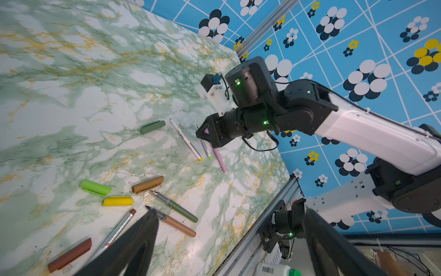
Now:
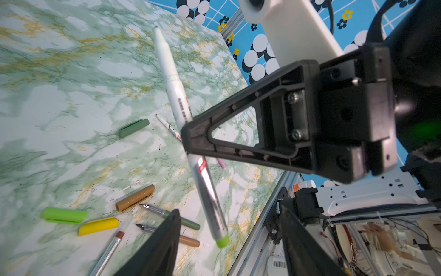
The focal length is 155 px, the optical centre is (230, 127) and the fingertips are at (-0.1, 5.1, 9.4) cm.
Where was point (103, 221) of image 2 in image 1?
[121, 198]
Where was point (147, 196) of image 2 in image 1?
[156, 185]
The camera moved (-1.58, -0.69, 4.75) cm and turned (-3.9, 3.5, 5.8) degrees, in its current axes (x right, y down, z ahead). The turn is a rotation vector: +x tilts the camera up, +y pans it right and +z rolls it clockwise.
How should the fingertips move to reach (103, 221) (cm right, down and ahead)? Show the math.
Match in image 1: (121, 198)
Lens distortion: small
Without the rotation = (121, 198) rotated by (3.9, -3.5, -5.8) degrees = (117, 200)
Disparity in y = 200 - 221 = -21 px
Pixels from centre = 200 - 127 = 73 px
Depth = (focal length * move down - pixels from centre * move ahead) / disparity = (155 * (-0.69) - 73 * 4.75) / (-21) = (-106.95 - 346.75) / (-21) = -453.7 / (-21) = 21.6 cm
Right of the camera ≈ -17.7 cm
Down from the camera ≈ 12.3 cm
Offset = (right, down, depth) - fingertips = (-17.7, 12.3, 21.6) - (-0.1, 5.1, 9.4) = (-17.6, 7.2, 12.2) cm
If I closed now, would that point be between the fingertips? no
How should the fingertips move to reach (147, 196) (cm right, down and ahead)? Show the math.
Match in image 1: (156, 185)
Lens distortion: small
Without the rotation = (156, 185) rotated by (3.9, -3.5, -5.8) degrees = (152, 182)
Disparity in y = 182 - 196 = -14 px
Pixels from centre = 182 - 127 = 55 px
Depth = (focal length * move down - pixels from centre * move ahead) / disparity = (155 * (-0.69) - 55 * 4.75) / (-14) = (-106.95 - 261.25) / (-14) = -368.2 / (-14) = 26.3 cm
Right of the camera ≈ -14.2 cm
Down from the camera ≈ 11.0 cm
Offset = (right, down, depth) - fingertips = (-14.2, 11.0, 26.3) - (-0.1, 5.1, 9.4) = (-14.1, 5.9, 16.9) cm
If I closed now, would that point be between the fingertips? no
